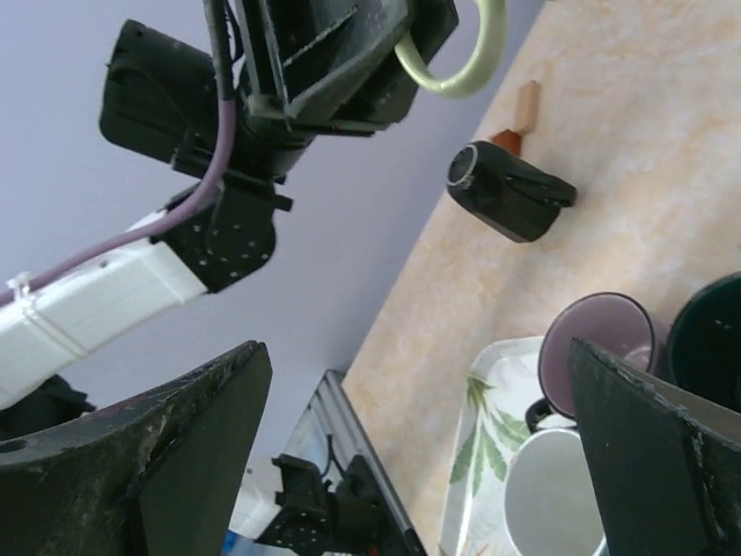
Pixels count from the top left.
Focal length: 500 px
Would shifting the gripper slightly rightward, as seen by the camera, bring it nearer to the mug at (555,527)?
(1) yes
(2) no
(1) yes
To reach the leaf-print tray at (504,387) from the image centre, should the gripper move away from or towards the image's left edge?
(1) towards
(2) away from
(2) away from
